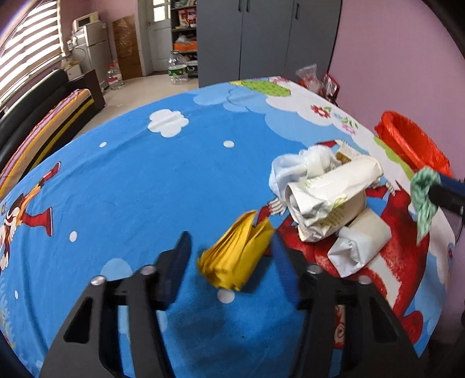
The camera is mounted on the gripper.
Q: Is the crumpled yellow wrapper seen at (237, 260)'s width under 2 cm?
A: No
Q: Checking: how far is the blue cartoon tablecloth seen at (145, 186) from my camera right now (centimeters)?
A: ~16.8 cm
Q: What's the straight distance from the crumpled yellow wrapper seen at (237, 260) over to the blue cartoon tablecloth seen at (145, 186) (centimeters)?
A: ~12.2 cm
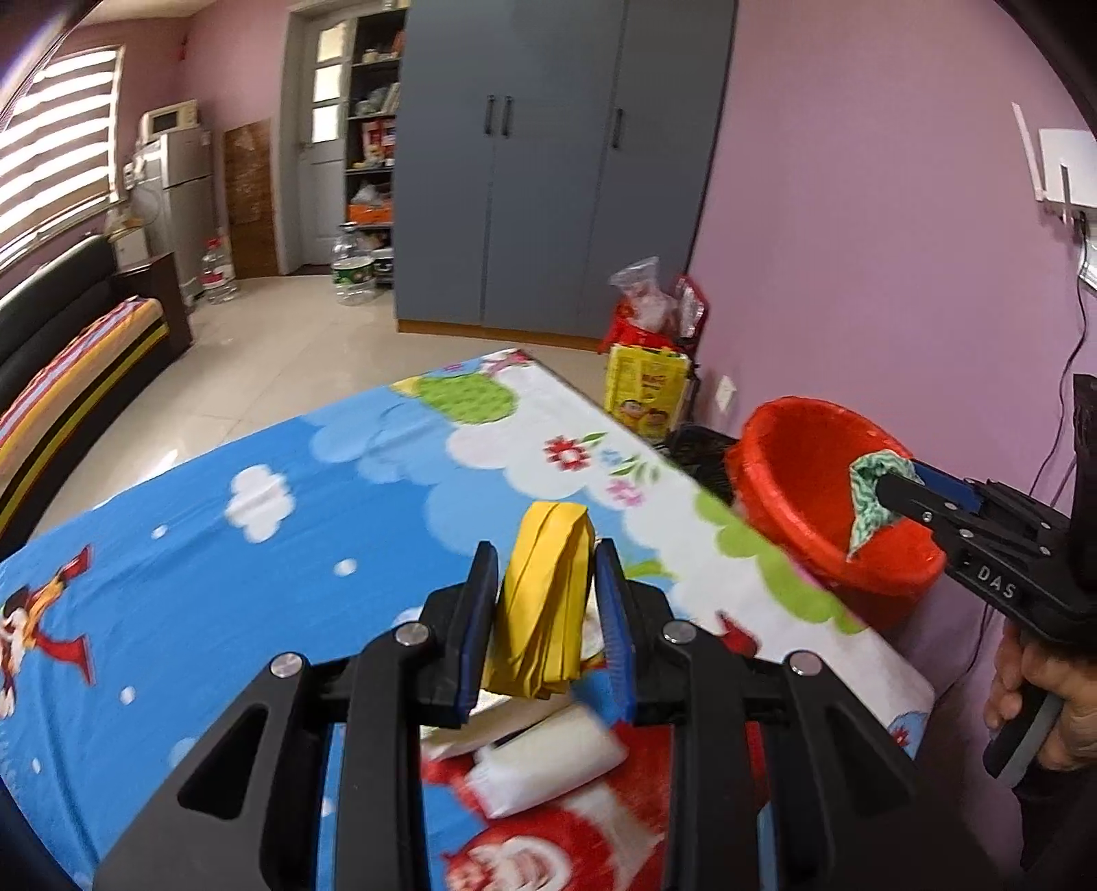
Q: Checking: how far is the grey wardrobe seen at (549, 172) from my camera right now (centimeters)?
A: ~131.2 cm
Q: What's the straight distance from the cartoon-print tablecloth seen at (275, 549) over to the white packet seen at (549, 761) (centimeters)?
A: ~23.2 cm
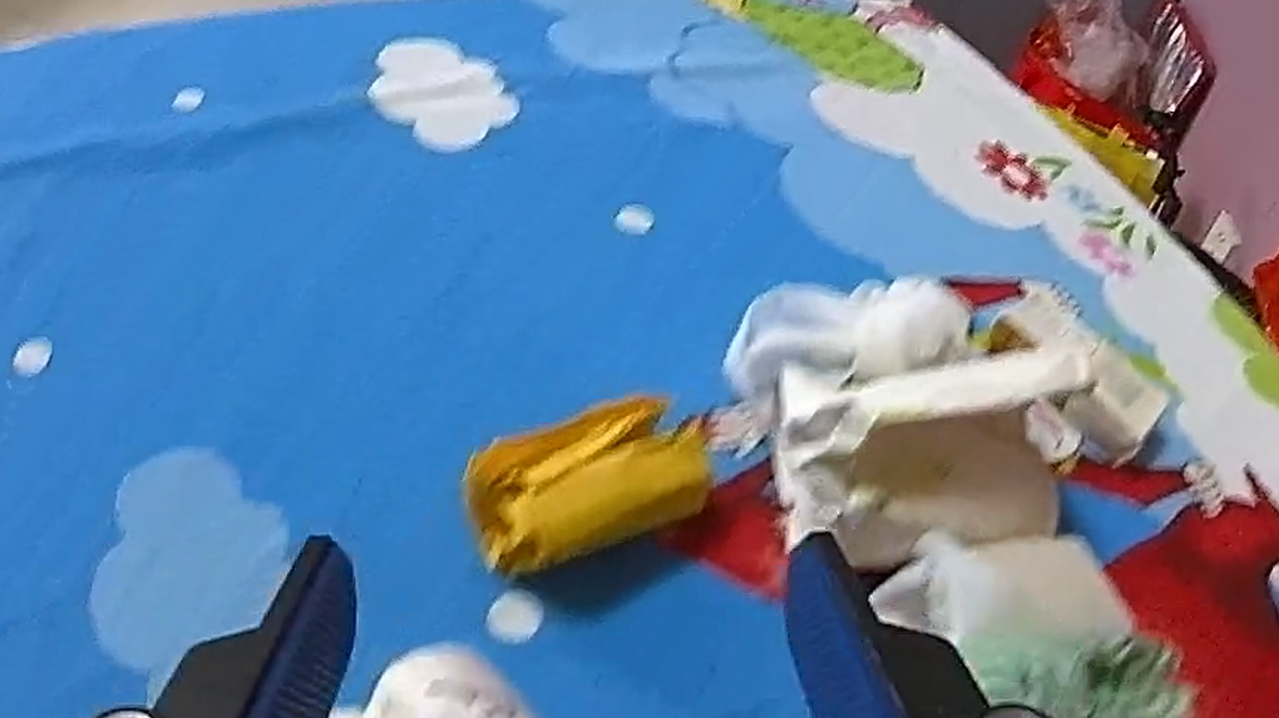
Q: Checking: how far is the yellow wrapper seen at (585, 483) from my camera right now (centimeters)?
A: ~21.0 cm
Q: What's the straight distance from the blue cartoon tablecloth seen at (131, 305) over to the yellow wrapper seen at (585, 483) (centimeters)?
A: ~15.8 cm
